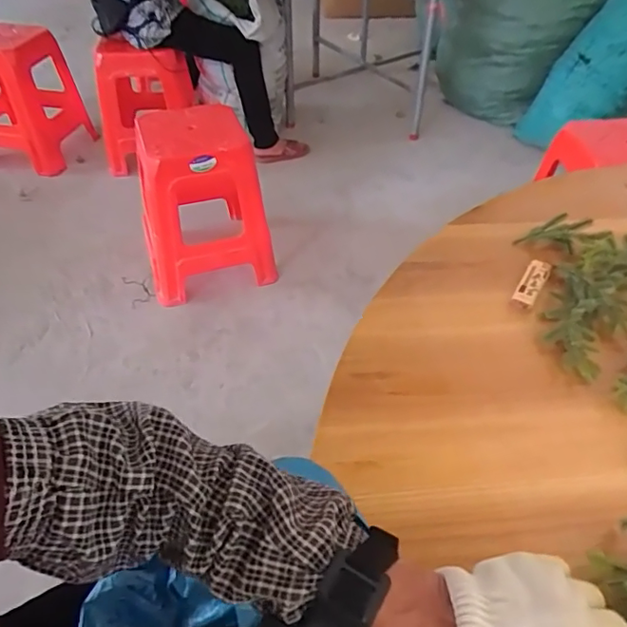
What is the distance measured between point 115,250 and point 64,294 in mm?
247

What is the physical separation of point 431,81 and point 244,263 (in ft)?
5.220

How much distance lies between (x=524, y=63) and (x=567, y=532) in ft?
7.789

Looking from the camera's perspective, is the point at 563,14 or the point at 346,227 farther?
the point at 563,14

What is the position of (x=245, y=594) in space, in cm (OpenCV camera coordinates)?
(-4.0, 16.4, 31.2)

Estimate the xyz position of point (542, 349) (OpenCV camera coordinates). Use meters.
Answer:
(0.231, 0.036, 0.536)

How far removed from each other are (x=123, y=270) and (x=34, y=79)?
0.754 m

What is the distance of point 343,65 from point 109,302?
1.559 metres

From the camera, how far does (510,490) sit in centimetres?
42.3

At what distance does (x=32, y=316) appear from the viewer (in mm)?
1549

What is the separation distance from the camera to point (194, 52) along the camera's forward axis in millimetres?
1895

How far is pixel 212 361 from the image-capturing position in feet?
4.746

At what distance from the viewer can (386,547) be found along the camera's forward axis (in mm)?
334

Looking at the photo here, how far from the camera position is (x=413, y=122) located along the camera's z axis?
2.402 meters

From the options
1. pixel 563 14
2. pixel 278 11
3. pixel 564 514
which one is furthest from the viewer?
pixel 563 14

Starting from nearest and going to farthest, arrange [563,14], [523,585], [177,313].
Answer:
[523,585] → [177,313] → [563,14]

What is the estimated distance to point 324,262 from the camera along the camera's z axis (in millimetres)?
1764

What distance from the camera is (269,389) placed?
4.737 feet

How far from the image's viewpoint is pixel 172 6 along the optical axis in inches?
62.51

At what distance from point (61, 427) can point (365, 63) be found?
2.460m

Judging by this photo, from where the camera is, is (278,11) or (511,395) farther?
(278,11)

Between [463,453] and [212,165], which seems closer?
[463,453]

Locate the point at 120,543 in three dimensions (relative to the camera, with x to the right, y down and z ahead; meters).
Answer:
(-0.119, 0.141, 0.326)
